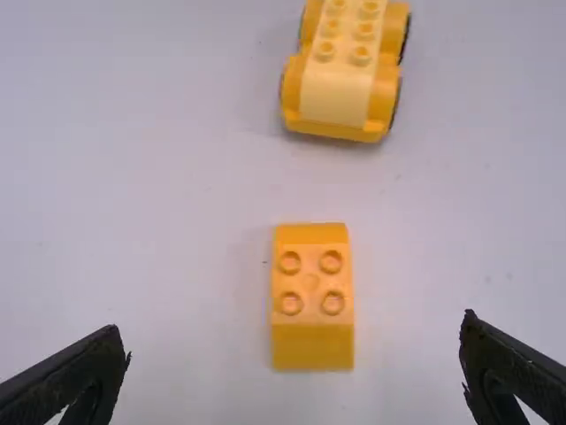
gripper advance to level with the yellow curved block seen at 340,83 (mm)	95
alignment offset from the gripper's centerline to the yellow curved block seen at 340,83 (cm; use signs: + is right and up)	(2.2, 5.8)
